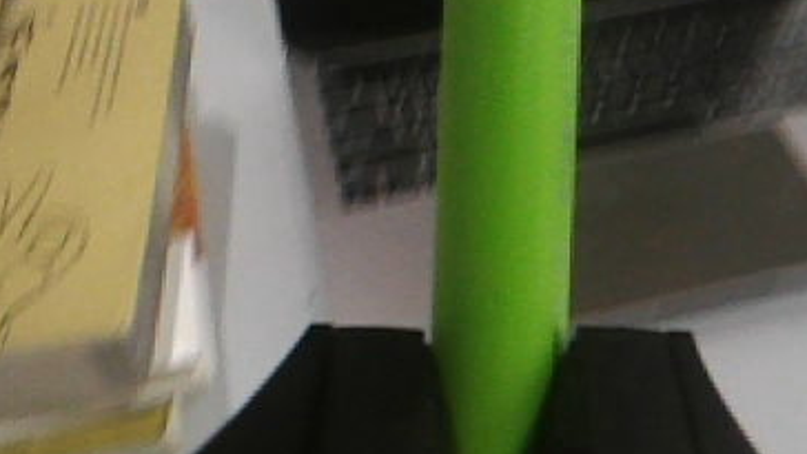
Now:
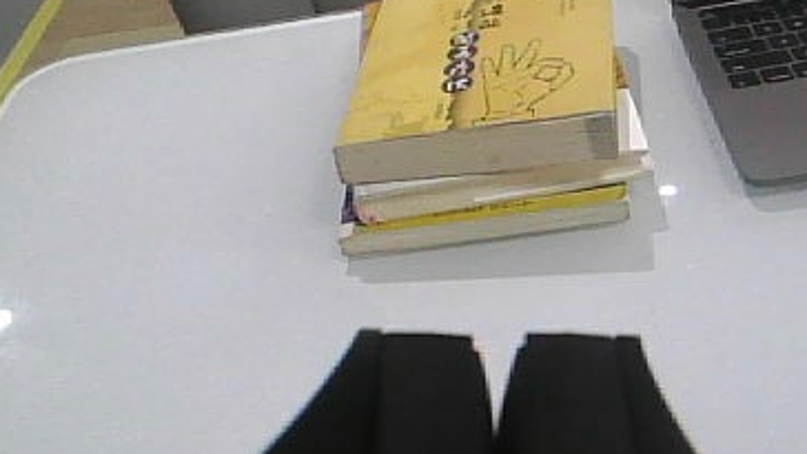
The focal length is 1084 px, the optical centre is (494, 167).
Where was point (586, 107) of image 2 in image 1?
[86, 328]
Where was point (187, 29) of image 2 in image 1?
out of view
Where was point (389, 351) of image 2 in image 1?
on the gripper
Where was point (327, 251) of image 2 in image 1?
out of view
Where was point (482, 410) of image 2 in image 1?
on the gripper
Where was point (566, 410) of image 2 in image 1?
on the gripper
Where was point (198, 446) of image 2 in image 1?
out of view
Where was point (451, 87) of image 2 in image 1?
out of view
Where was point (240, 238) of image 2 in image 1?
out of view
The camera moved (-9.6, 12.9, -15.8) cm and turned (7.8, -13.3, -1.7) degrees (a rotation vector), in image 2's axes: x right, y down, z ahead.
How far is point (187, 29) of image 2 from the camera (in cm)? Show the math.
Match in image 1: out of view, so can't triangulate
Depth by eye ~ 97.7 cm
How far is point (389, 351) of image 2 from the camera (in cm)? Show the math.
Match in image 1: it moves with the camera, so can't triangulate
Depth by eye ~ 11.3 cm
